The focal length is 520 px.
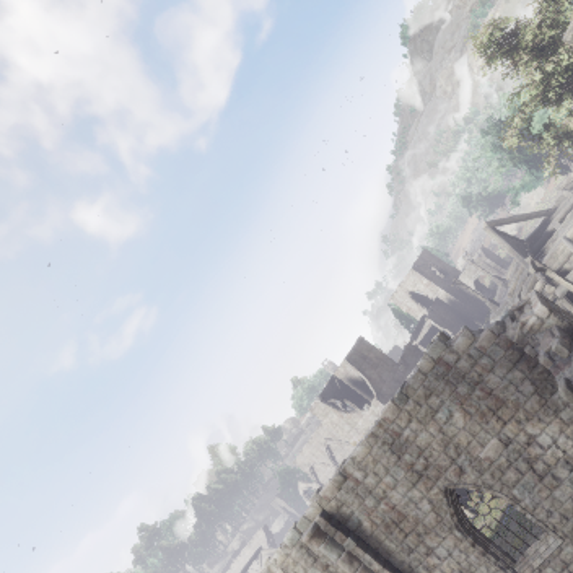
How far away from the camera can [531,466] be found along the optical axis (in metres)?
14.9

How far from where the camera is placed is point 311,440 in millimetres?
56231

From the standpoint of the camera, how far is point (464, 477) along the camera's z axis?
15.7 meters

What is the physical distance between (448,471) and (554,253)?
15.3 meters

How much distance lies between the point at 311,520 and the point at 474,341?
8.24 metres

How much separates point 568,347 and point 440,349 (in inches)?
140

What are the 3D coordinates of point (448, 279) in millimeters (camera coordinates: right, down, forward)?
(20830, -1234, 64600)

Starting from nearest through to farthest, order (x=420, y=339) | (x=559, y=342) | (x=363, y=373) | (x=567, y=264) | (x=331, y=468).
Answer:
(x=559, y=342)
(x=567, y=264)
(x=363, y=373)
(x=331, y=468)
(x=420, y=339)

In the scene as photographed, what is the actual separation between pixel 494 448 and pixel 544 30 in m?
15.0

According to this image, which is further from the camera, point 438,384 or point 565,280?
point 565,280

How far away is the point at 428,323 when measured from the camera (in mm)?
60894

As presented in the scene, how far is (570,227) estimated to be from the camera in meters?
25.6

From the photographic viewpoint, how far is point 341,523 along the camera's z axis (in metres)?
17.7

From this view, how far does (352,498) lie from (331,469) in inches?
1639

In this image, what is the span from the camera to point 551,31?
757 inches

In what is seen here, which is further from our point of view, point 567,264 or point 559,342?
point 567,264

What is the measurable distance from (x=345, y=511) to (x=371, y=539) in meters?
1.19

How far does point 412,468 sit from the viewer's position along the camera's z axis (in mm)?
16333

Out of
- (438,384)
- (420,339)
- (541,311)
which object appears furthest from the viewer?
(420,339)

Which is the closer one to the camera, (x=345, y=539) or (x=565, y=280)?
(x=345, y=539)

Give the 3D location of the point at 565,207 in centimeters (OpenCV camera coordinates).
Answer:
(1669, -477, 2937)

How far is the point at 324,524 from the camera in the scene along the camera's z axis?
690 inches

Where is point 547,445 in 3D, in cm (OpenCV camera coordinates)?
(741, 436, 1460)
